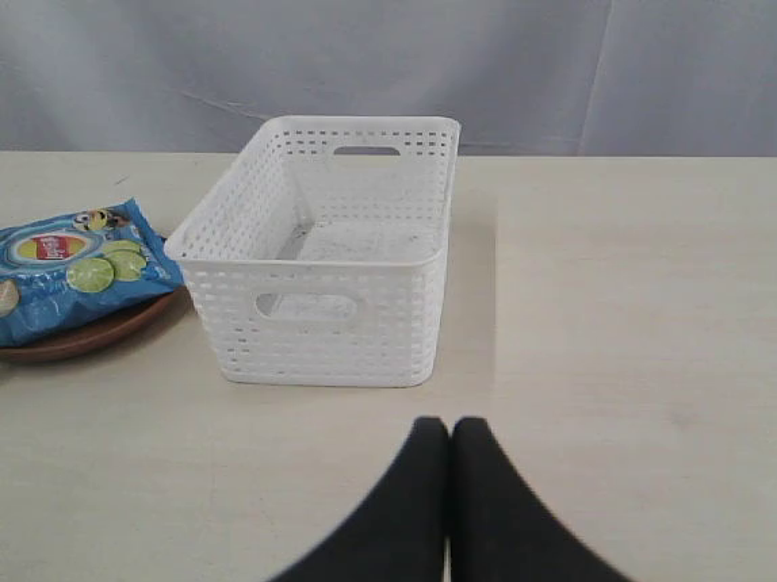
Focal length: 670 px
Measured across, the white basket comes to 15cm.
